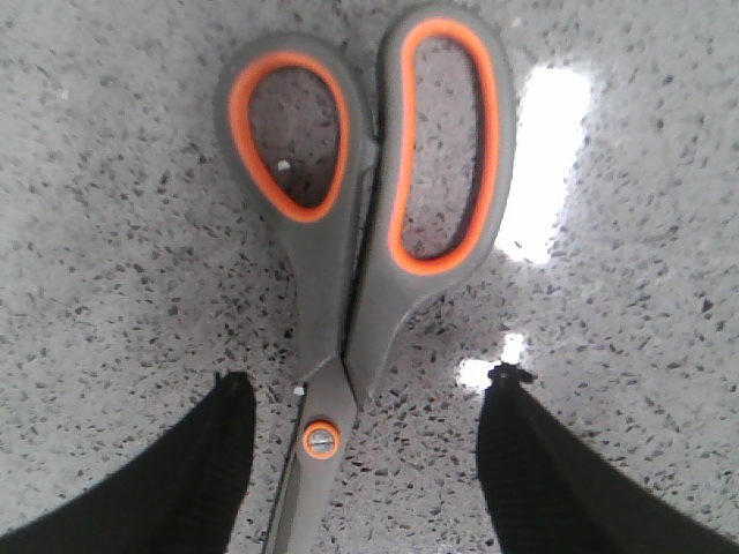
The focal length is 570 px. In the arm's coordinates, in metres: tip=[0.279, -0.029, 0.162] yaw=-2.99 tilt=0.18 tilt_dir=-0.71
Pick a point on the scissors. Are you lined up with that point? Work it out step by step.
Scissors: at (325, 268)
Going straight down, the gripper lands at: (382, 345)
Offset right in the picture ≈ -0.016 m
Offset up in the picture ≈ 0.021 m
Picture right, in the arm's axes = (cos(yaw), sin(yaw)) = (cos(-2.99), sin(-2.99)) = (-0.989, -0.151)
Picture up, in the arm's axes = (-sin(yaw), cos(yaw)) = (0.151, -0.989)
Move = offset right × picture right + offset up × picture up = -0.016 × (-0.989, -0.151) + 0.021 × (0.151, -0.989) = (0.019, -0.018) m
Goal = tip + move = (0.279, -0.029) + (0.019, -0.018) = (0.298, -0.047) m
Length of the move = √(0.019² + (-0.018)²) = 0.026 m
Lined up (within 0.02 m)? 0.026 ≥ 0.02, so no
